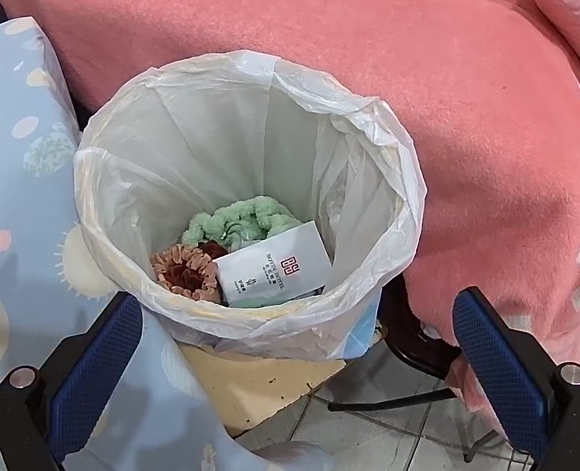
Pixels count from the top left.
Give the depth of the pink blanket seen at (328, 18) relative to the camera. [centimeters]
approx. 35.8 cm
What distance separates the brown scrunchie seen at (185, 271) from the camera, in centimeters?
approx. 37.5 cm
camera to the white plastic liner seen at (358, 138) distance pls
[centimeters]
approx. 31.4 cm
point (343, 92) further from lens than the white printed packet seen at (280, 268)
no
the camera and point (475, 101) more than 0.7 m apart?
no
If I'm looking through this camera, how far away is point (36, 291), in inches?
approx. 8.5 in
